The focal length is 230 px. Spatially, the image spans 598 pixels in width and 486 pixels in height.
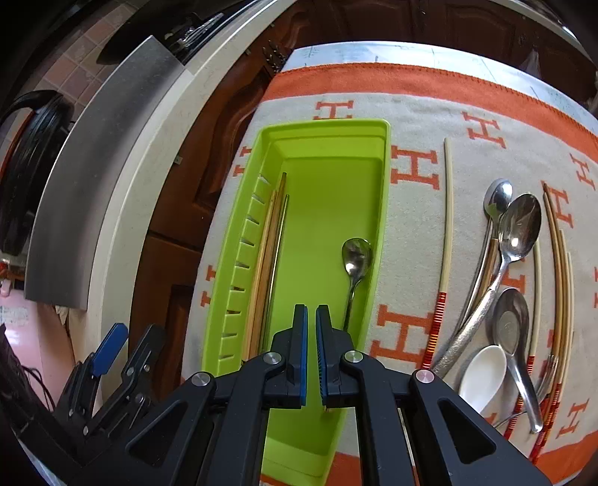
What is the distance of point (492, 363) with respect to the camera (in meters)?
0.12

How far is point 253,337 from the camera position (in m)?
0.19

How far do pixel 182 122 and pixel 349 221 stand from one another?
0.22 meters

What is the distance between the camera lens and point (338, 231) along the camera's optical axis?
0.632 feet

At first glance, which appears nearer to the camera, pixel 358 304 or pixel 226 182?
pixel 358 304

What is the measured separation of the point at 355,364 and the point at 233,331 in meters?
0.14

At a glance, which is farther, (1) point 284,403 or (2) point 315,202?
(2) point 315,202

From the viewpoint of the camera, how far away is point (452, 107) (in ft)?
0.60

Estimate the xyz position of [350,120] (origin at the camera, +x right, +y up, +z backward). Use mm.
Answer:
(33, 110, -162)

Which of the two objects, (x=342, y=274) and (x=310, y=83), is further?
(x=310, y=83)

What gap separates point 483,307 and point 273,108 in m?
0.32

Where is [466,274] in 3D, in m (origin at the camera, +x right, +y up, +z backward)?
(0.126, -0.015, -0.153)

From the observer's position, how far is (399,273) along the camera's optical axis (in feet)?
0.56

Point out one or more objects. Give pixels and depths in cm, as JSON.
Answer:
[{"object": "white ceramic spoon", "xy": [482, 377], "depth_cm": 12.4}, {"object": "lime green utensil tray", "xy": [378, 232], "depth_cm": 14.1}, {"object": "small steel spoon", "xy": [356, 261], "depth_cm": 17.2}]

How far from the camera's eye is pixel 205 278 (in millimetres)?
227

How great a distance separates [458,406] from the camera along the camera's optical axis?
0.04 meters

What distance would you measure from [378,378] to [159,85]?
1.202ft

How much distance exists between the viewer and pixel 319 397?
166 mm
